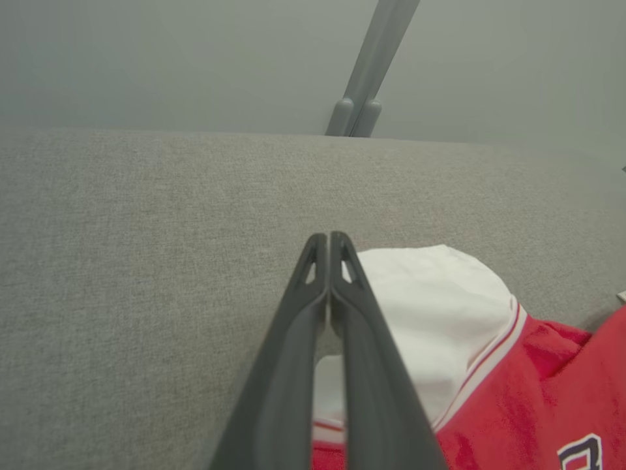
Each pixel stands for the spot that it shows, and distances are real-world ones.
What's the length of the vector from point [70, 49] to point [544, 388]?

Approximately 0.653 m

Which sits closer to the camera, point [274, 155] or point [70, 49], in this frame?

Point [274, 155]

Does the gap between the lens and point [544, 388] exceed 0.5 m?

No

Estimate the real-world distance between point [490, 64] and point [585, 131].

Approximately 0.520 m

Which is nearer to the camera, would you say: point [585, 131] or point [227, 104]?

Point [227, 104]

Depth to point [490, 64], please.

Approximately 0.649 m

Estimate, in the real 3D scene, the distance from point [274, 155] to point [227, 104].

Approximately 0.344 m

From this vantage point, how far off is point [505, 112]?

Approximately 0.776 m

